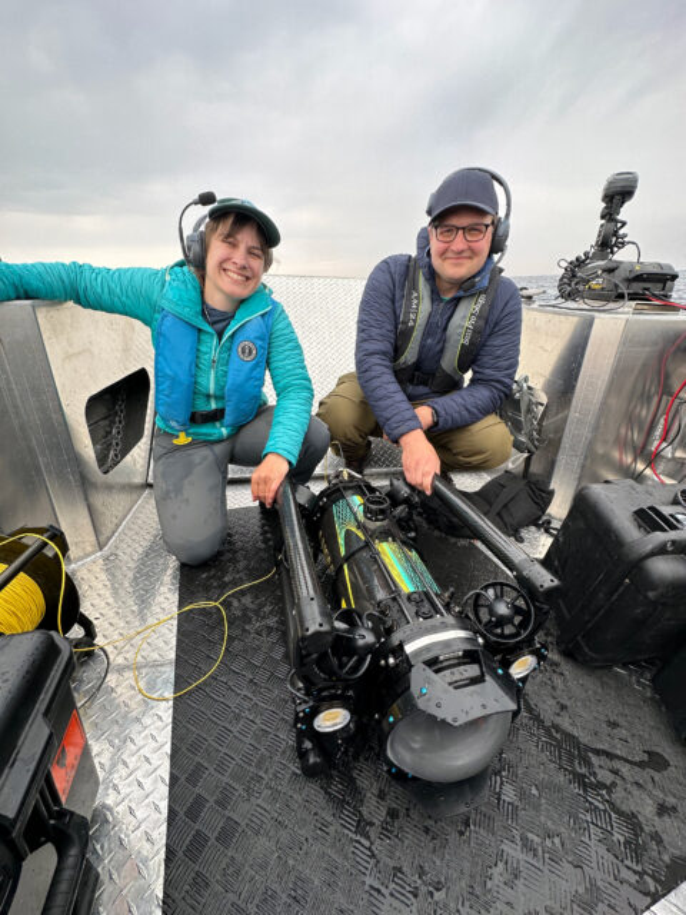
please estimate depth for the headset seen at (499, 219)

About 143.5 cm.

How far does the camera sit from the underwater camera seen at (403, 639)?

About 88.5 cm.

